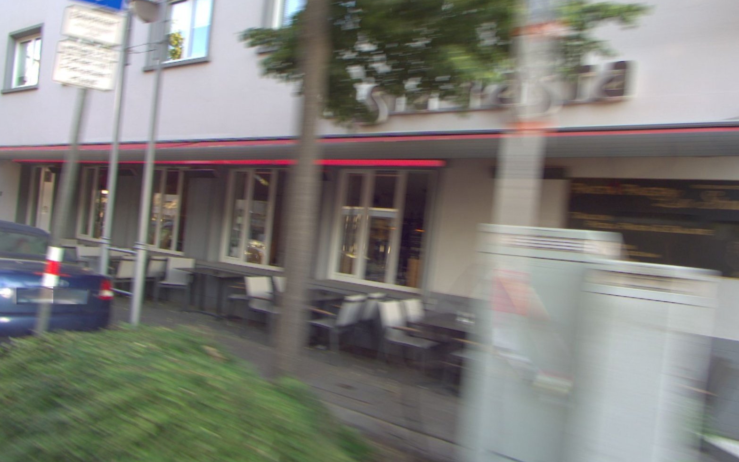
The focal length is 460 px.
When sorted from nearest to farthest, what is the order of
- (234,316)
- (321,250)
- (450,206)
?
1. (450,206)
2. (321,250)
3. (234,316)

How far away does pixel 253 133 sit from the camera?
8.49 meters

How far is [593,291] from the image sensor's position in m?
2.04

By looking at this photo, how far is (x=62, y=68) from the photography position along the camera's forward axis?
3459mm

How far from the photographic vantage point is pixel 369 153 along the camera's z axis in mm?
4908

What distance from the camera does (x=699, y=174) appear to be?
16.9 ft

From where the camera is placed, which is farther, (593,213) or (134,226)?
(134,226)

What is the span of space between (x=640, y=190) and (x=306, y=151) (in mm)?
4070

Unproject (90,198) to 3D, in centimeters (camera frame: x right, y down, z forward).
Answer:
(-706, -78, 1174)

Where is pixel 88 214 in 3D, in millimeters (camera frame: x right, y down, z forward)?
(-7131, -406, 11748)

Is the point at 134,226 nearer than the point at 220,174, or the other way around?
the point at 220,174

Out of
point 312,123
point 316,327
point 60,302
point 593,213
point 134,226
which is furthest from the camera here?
point 134,226

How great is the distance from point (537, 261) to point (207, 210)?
779 centimetres

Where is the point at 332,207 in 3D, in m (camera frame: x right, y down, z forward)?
(-0.60, -0.36, 7.54)

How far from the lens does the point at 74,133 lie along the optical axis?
1153cm

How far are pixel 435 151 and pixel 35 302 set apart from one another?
3.99 meters

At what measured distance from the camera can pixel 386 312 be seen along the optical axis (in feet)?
18.3

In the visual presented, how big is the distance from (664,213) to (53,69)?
594cm

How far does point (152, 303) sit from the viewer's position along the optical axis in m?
8.71

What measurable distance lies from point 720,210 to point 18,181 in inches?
613

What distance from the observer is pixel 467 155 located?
4.41m

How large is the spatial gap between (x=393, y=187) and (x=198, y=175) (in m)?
5.28

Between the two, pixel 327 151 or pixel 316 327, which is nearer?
pixel 327 151
